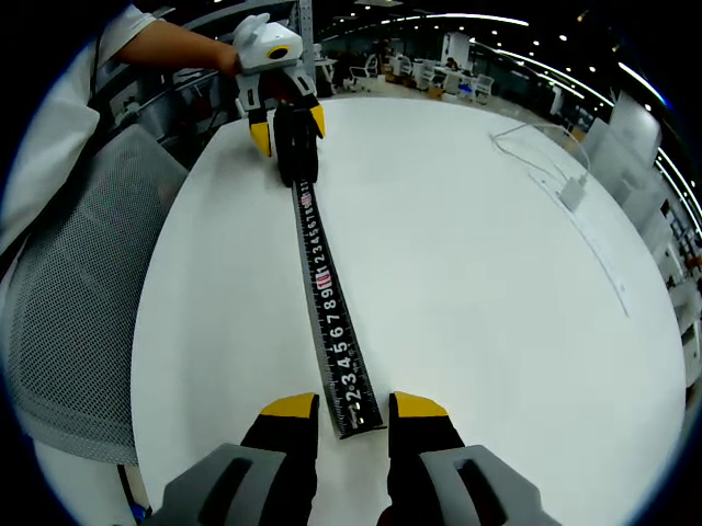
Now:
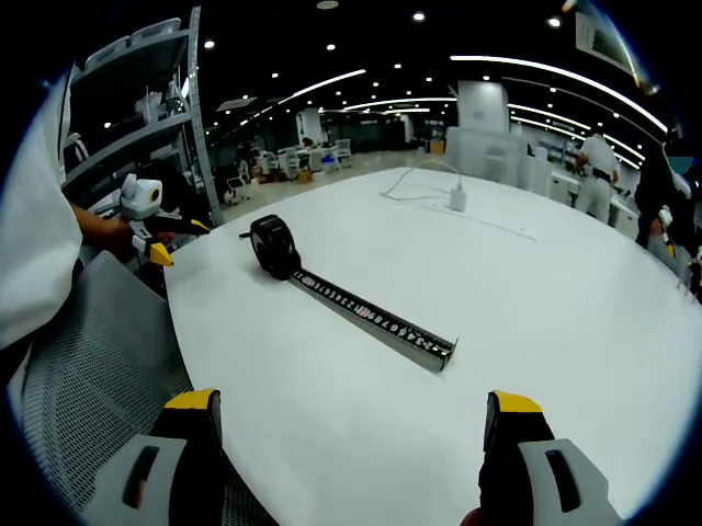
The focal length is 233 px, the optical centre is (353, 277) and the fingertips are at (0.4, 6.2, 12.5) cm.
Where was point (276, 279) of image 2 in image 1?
[283, 184]
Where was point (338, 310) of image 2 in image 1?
[303, 260]
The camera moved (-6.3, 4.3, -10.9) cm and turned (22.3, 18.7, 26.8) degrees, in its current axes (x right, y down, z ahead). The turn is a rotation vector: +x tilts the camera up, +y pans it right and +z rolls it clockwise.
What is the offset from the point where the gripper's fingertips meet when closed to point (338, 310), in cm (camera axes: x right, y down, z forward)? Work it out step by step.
Match in image 1: (303, 260)
Lens distortion: small
Without the rotation = (303, 260) rotated by (-22.3, -18.7, -26.8) degrees = (230, 406)
Parallax in x = 230 - 338 = -108 px
Pixels from centre = 230 - 353 = -123 px
Depth = (focal length * move right - pixels from centre * move ahead) / parallax = (233 * (-6.3) - (-123) * (-10.9)) / (-108) = (-1467.9 - 1340.7) / (-108) = -2808.6 / (-108) = 26.0 cm
Right of the camera = (x - centre x) * depth / focal length = (338 - 353) * 26.0 / 233 = -1.7 cm
Down from the camera = (y - centre y) * depth / focal length = (310 - 277) * 26.0 / 233 = 3.7 cm
From the fingertips = (right, down, depth) - fingertips = (-1.7, 3.7, 26.0) - (0.4, 6.2, 12.5) = (-2.1, -2.5, 13.5) cm
Is that point where the fingertips would close? no
